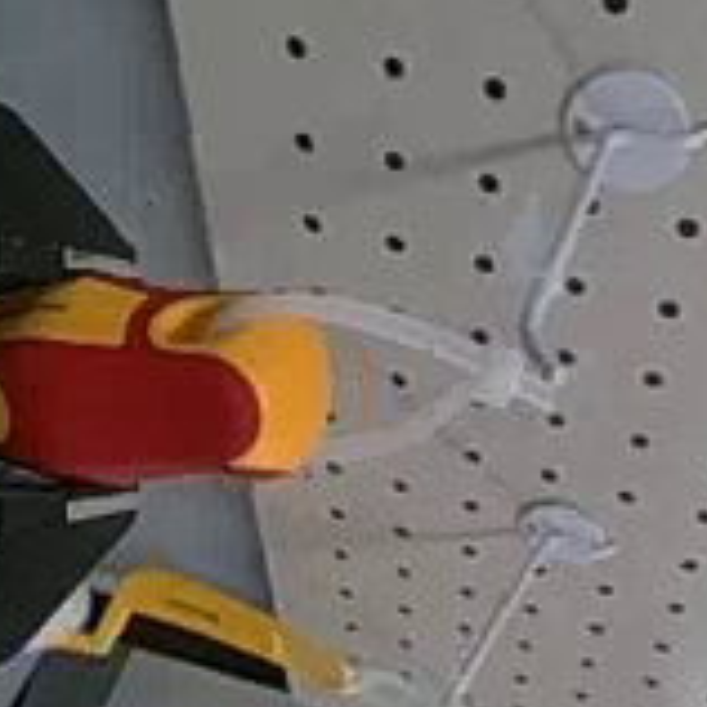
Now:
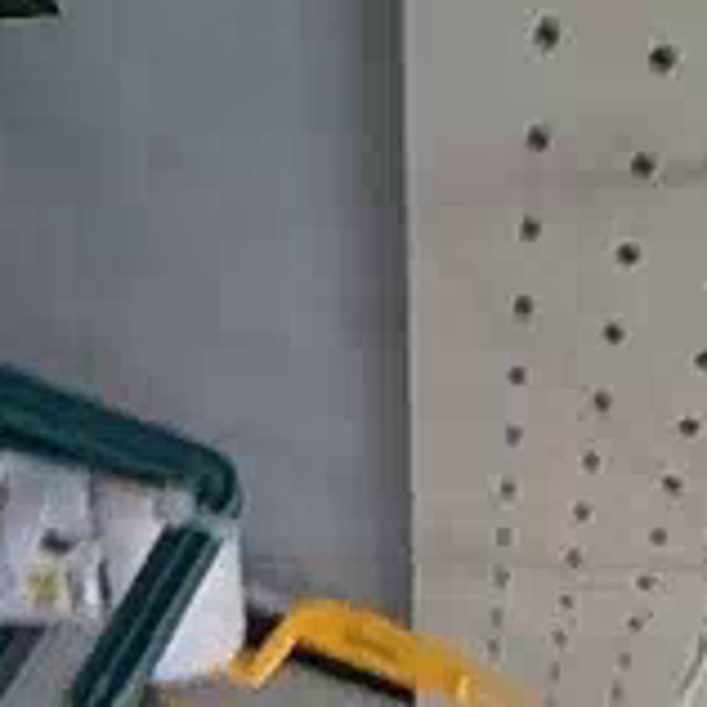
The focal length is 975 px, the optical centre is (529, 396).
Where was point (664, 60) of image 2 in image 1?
[396, 69]
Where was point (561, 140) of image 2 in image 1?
[324, 142]
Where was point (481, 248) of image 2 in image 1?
[272, 240]
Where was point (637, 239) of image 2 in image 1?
[400, 230]
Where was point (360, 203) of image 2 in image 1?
[178, 207]
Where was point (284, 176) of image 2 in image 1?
[107, 184]
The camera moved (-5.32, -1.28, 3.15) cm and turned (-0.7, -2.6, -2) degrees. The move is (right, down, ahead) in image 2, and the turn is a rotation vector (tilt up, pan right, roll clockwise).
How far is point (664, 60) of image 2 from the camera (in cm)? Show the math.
Same point in image 1: (396, 69)
Lens distortion: small
With the camera's turn undone = (396, 69) rotated by (0.7, 2.6, 2) degrees = (452, 54)
Disparity in x = 452 - 664 = -212 px
Pixels from centre = 452 - 529 = -77 px
Depth = (focal length * move right - pixels from centre * move ahead) / disparity = (975 * (-5.32) - (-77) * 3.15) / (-212) = (-5187 - (-242.55)) / (-212) = -4944.45 / (-212) = 23.3 cm
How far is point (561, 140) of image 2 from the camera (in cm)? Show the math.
Same point in image 1: (324, 142)
Lens distortion: small
With the camera's turn undone = (324, 142) rotated by (0.7, 2.6, 2) degrees = (378, 125)
Disparity in x = 378 - 561 = -183 px
Pixels from centre = 378 - 529 = -151 px
Depth = (focal length * move right - pixels from centre * move ahead) / disparity = (975 * (-5.32) - (-151) * 3.15) / (-183) = (-5187 - (-475.65)) / (-183) = -4711.35 / (-183) = 25.7 cm
